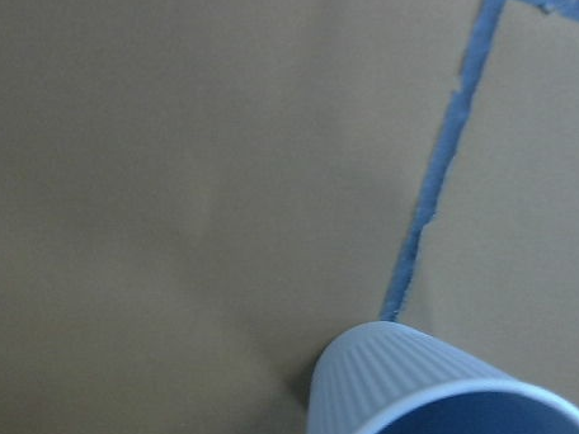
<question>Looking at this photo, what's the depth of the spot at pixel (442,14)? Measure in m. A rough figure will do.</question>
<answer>0.23 m.</answer>
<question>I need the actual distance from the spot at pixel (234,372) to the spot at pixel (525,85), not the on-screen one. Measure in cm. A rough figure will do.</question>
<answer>17 cm.</answer>
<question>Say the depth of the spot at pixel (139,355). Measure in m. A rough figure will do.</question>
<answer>0.24 m.</answer>
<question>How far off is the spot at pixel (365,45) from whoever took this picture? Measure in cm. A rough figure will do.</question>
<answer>23 cm.</answer>
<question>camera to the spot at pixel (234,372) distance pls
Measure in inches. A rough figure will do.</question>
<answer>9 in.</answer>
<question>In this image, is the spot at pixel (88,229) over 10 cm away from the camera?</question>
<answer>Yes.</answer>
